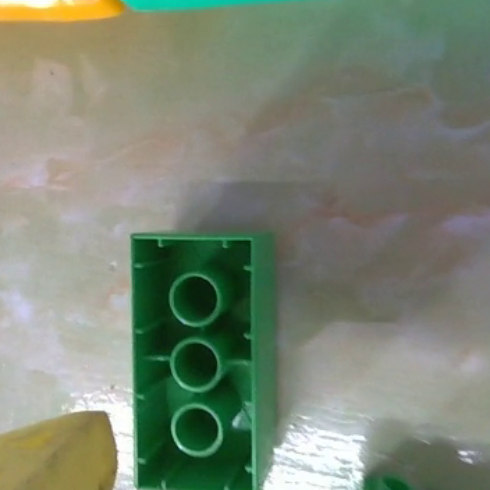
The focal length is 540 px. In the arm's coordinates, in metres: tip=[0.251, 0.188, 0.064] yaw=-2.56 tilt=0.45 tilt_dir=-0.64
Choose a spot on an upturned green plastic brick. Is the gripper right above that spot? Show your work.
Upturned green plastic brick: pixel (201, 380)
Going straight down, the gripper lands at: (353, 351)
Offset right in the picture ≈ -0.035 m
Offset up in the picture ≈ -0.002 m
Picture right, in the arm's axes = (cos(yaw), sin(yaw)) = (cos(-2.56), sin(-2.56)) = (-0.836, -0.549)
Picture up, in the arm's axes = (-sin(yaw), cos(yaw)) = (0.549, -0.836)
Move = offset right × picture right + offset up × picture up = -0.035 × (-0.836, -0.549) + (-0.002) × (0.549, -0.836) = (0.028, 0.021) m
New position = tip + move = (0.251, 0.188) + (0.028, 0.021) = (0.279, 0.209) m
Distance to move = √(0.028² + 0.021²) = 0.035 m
Lined up (within 0.02 m)? 0.035 ≥ 0.02, so no
